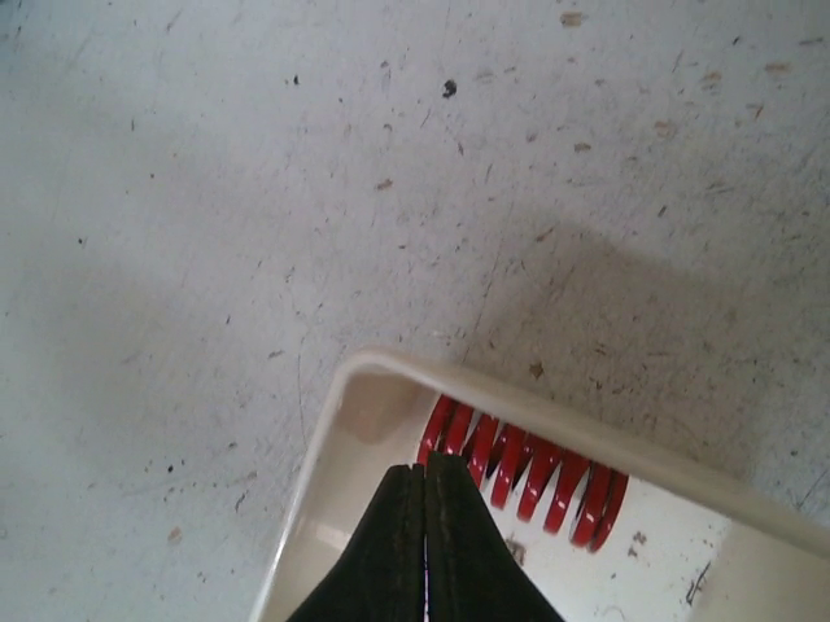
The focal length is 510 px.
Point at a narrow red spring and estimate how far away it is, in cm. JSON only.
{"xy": [497, 450], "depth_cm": 13.6}
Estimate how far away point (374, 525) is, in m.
0.069
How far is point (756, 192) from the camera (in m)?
0.142
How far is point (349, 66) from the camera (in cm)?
17.3
